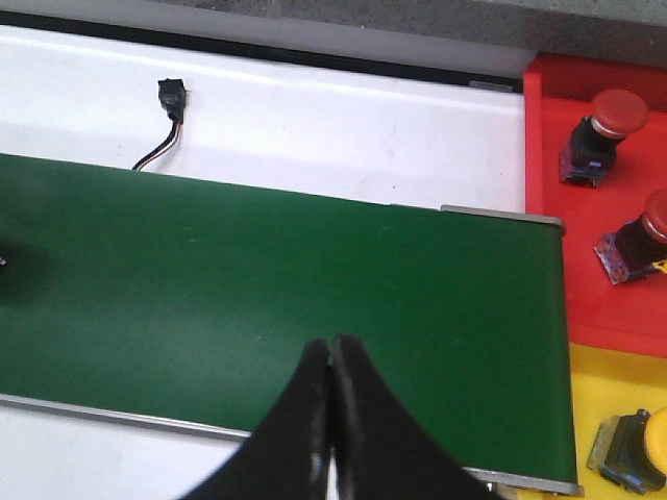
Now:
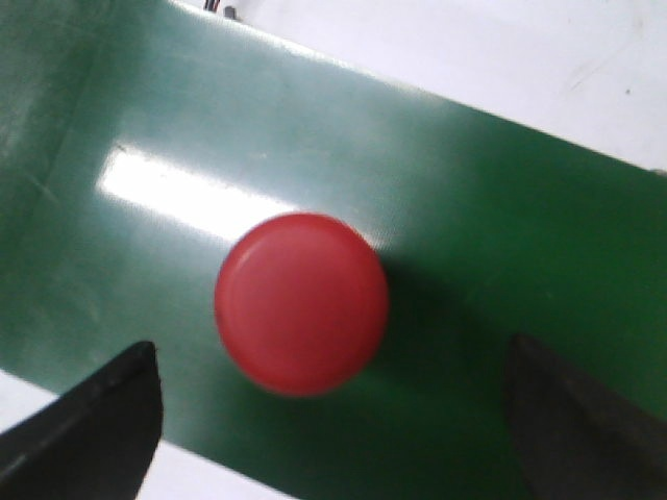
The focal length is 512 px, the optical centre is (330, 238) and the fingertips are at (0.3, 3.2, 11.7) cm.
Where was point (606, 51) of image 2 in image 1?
[376, 169]
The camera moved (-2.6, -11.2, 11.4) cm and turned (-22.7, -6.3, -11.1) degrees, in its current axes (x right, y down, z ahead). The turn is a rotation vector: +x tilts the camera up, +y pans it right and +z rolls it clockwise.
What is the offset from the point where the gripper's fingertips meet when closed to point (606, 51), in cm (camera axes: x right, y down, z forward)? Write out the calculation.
In image 1: (376, 169)
Lens distortion: small
Corrected for the turn = (376, 169) rotated by (22.7, 6.3, 11.1) degrees = (482, -46)
Parallax in x = 482 - 606 = -124 px
Pixels from centre = 482 - 330 = 152 px
Depth = (focal length * move right - pixels from centre * move ahead) / parallax = (512 * (-2.6) - 152 * 11.4) / (-124) = (-1331.2 - 1732.8) / (-124) = -3064 / (-124) = 24.7 cm
Right of the camera: about 13.2 cm
Down from the camera: about -8.9 cm
From the fingertips = (right, down, depth) - fingertips = (13.2, -8.9, 24.7) - (0.3, 3.2, 11.7) = (12.9, -12.1, 13.0) cm
Between the fingers? no
